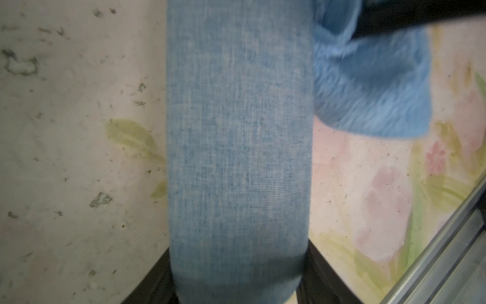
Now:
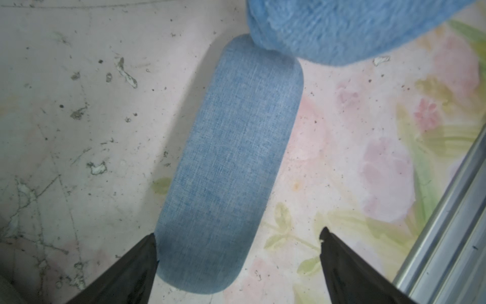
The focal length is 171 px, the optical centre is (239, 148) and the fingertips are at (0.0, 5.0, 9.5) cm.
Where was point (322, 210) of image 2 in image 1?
[315, 229]
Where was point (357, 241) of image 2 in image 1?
[340, 274]
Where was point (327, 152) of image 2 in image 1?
[339, 162]
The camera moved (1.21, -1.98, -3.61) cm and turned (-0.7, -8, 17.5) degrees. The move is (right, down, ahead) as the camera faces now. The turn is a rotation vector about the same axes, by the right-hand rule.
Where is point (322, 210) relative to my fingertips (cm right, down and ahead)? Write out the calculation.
Match in image 1: (315, 229)
Lens distortion: small
With the camera's turn undone = (315, 229) rotated by (0.7, 8, -17.5) degrees = (368, 201)
Parallax in x = 368 − 322 = 46 px
Pixels from centre = 368 − 239 = 129 px
Depth = (focal length × move right − pixels from centre × move ahead) / parallax = (171 × 1.21 − 129 × (-3.61)) / 46 = (206.91 − (-465.69)) / 46 = 672.6 / 46 = 14.6 cm
Right of the camera ≈ 7.0 cm
Down from the camera ≈ 5.0 cm
Offset = (right, down, depth) − fingertips = (7.0, 5.0, 14.6) − (0.0, 5.0, 9.5) = (7.0, 0.0, 5.1) cm
Between the fingers? no
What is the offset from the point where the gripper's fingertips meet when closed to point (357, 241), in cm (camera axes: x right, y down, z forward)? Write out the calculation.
Match in image 1: (340, 274)
Lens distortion: small
With the camera's turn undone = (340, 274) rotated by (0.7, 8, -17.5) degrees = (412, 242)
Parallax in x = 412 − 357 = 55 px
Pixels from centre = 412 − 239 = 173 px
Depth = (focal length × move right − pixels from centre × move ahead) / parallax = (171 × 1.21 − 173 × (-3.61)) / 55 = (206.91 − (-624.53)) / 55 = 831.44 / 55 = 15.1 cm
Right of the camera ≈ 10.4 cm
Down from the camera ≈ 7.7 cm
Offset = (right, down, depth) − fingertips = (10.4, 7.7, 15.1) − (0.0, 5.0, 9.5) = (10.4, 2.7, 5.6) cm
Between the fingers? no
